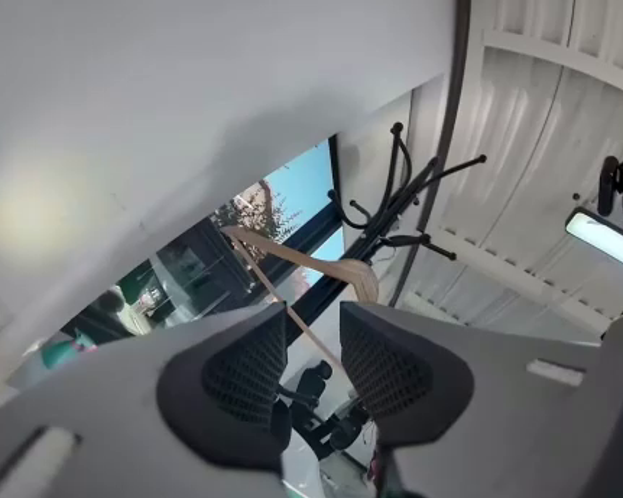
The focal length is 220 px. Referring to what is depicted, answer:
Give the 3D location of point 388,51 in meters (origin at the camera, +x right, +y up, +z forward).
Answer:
(0.252, 0.630, 0.499)

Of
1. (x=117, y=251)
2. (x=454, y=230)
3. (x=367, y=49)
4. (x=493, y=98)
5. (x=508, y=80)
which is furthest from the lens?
(x=454, y=230)

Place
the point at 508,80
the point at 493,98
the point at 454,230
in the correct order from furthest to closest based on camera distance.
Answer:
1. the point at 454,230
2. the point at 493,98
3. the point at 508,80

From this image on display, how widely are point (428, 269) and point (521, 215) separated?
1476 mm

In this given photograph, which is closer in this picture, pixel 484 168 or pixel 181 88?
pixel 181 88

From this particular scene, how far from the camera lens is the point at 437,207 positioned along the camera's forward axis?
1.792 metres

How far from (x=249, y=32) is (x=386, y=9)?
496mm

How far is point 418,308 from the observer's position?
3.397 m

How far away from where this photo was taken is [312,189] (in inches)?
45.68

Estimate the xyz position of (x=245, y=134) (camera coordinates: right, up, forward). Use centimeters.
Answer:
(-13.6, 22.2, 38.5)

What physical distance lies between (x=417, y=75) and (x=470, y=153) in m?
1.033

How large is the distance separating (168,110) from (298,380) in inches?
103.20

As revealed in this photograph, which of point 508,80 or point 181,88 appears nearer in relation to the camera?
point 181,88

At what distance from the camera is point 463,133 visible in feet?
3.782

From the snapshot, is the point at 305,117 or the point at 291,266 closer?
the point at 305,117

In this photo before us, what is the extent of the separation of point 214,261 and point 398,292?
321.5cm

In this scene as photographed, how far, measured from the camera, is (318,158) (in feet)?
3.411

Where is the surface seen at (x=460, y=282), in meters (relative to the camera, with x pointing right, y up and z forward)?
(1.841, -0.488, 2.464)

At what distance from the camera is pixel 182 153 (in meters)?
0.325

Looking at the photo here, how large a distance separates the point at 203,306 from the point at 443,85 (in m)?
1.893

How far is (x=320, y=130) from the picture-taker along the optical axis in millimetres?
517

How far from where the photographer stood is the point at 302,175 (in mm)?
1039

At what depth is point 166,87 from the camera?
0.239 meters
